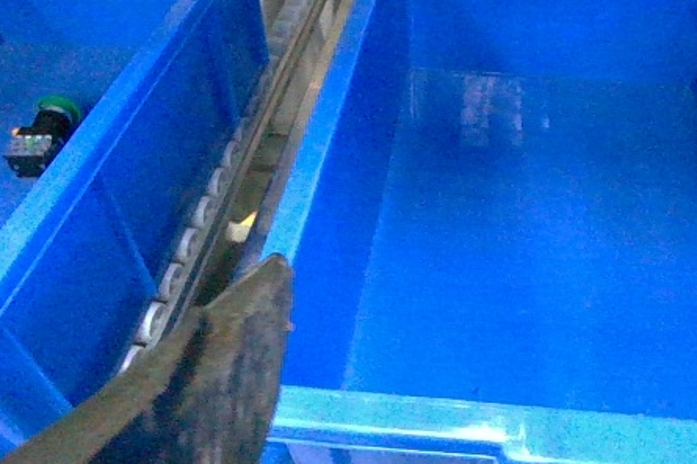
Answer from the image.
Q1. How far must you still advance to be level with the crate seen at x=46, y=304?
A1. 16.5 cm

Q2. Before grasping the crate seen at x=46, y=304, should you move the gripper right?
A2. no

